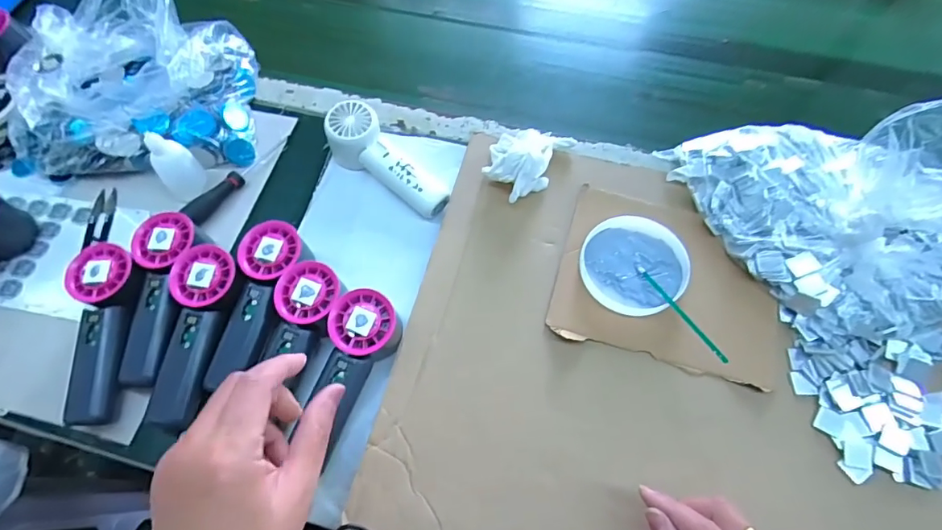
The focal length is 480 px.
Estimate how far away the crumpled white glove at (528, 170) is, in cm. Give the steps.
Endpoints: (554, 136), (510, 203)
Real span ≈ 8.5 cm
Span in pixels = √((554 − 510)² + (203 − 136)²) = 80 px
Distance = focal length × real span ÷ span in pixels = 480 × 8.5 ÷ 80 = 51.0 cm
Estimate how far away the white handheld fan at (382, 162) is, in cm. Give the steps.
Endpoints: (329, 109), (433, 218)
Real span ≈ 16.0 cm
Span in pixels = √((433 − 329)² + (218 − 109)²) = 151 px
Distance = focal length × real span ÷ span in pixels = 480 × 16.0 ÷ 151 = 50.9 cm
